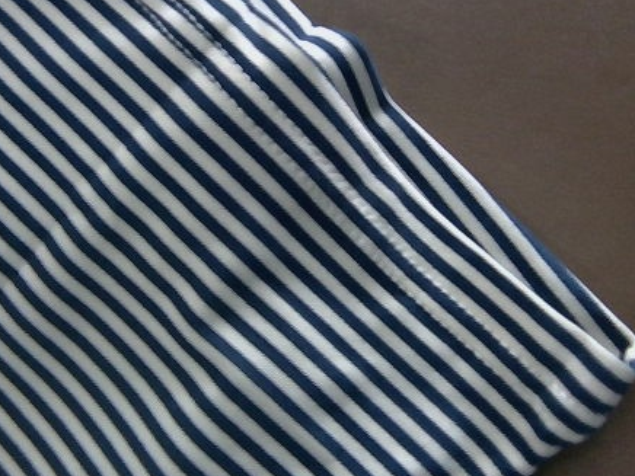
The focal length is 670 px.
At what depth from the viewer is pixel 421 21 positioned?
0.558 ft

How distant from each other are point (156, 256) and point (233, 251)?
0.75 inches

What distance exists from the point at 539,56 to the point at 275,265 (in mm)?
84

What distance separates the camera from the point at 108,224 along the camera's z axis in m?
0.161

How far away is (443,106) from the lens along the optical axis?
170 mm

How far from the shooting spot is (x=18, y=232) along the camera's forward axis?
16.5cm

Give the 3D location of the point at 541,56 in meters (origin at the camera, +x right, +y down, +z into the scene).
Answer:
(0.056, -0.046, 0.171)

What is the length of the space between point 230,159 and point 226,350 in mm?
46

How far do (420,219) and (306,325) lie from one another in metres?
0.038

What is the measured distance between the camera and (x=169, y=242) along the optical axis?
16.2 centimetres

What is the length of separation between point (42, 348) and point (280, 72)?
91 millimetres

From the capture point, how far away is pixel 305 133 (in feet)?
0.533

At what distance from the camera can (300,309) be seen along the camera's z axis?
0.550ft

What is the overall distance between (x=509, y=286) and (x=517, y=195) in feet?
0.073

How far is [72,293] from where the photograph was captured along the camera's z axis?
0.541 feet

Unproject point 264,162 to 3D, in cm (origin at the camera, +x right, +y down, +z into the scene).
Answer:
(-1.3, -1.8, 16.2)

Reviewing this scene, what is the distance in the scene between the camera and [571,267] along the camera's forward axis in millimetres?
170

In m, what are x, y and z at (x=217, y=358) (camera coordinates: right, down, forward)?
(-0.024, 0.029, 0.164)
